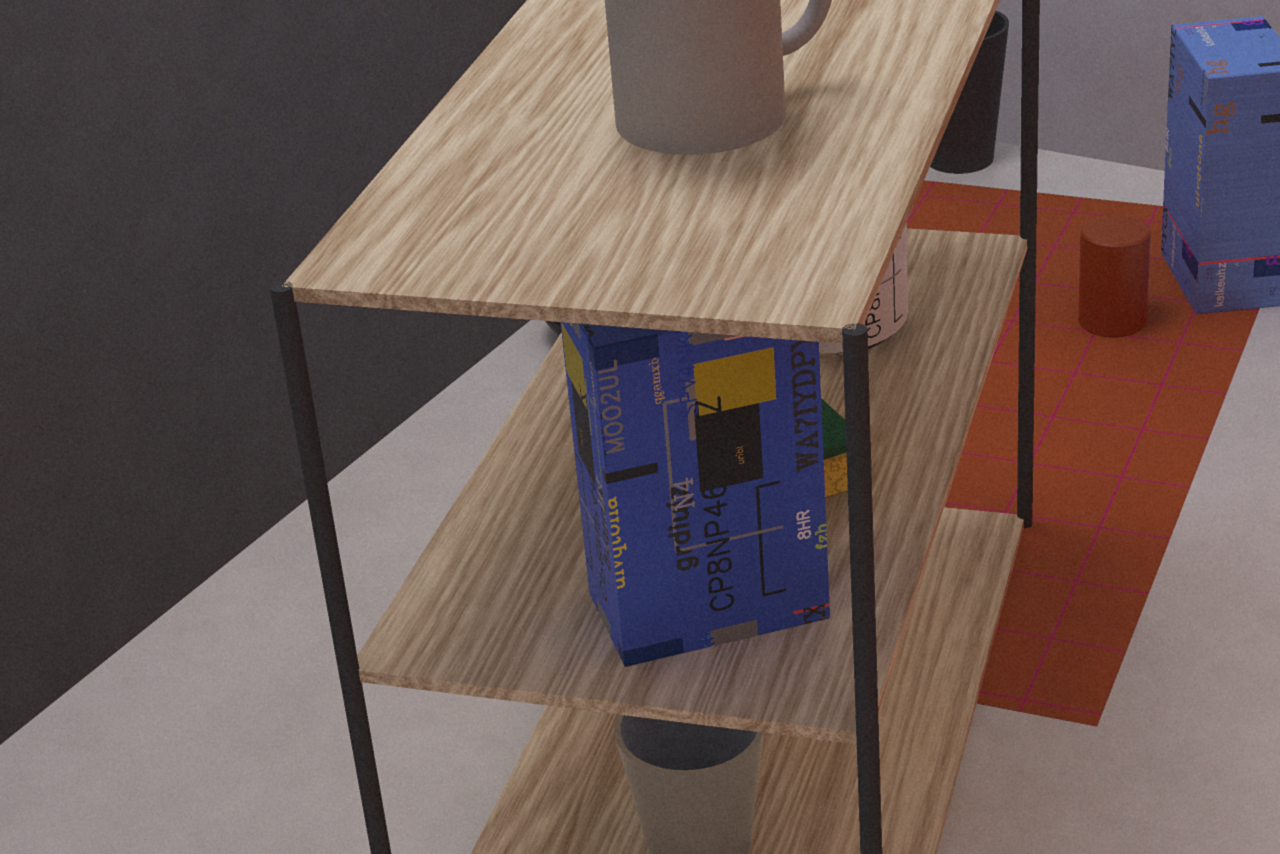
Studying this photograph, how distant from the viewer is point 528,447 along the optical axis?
1.17m

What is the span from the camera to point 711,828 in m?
1.14

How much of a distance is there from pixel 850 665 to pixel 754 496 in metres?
0.09

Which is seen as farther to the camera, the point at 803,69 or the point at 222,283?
the point at 222,283

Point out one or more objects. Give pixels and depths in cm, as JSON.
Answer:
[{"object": "cylinder", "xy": [1114, 275], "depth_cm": 157.7}]

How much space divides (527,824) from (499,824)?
0.01m

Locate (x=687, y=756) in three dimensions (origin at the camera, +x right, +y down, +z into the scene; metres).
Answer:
(0.024, 0.168, 1.192)

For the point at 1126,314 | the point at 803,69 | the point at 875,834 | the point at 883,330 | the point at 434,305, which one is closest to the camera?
the point at 434,305

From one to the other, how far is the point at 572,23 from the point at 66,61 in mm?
579

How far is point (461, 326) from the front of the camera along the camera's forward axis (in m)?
2.07

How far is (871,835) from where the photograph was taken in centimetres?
97.9

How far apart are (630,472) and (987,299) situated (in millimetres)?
368

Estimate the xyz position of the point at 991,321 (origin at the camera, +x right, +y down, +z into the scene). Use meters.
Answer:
(0.186, -0.056, 1.239)

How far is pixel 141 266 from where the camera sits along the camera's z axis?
1697 millimetres

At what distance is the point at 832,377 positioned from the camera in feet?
3.94

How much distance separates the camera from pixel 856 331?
2.811 ft

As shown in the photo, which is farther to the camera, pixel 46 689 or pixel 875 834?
pixel 46 689

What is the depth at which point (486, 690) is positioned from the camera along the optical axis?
1004 mm
